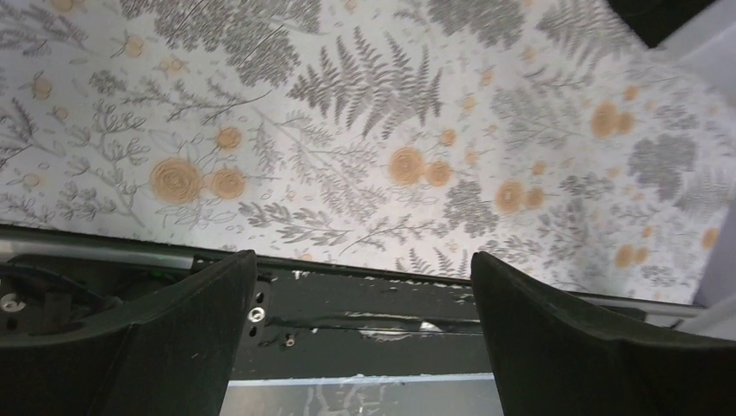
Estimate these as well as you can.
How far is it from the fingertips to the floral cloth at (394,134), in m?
0.247 m
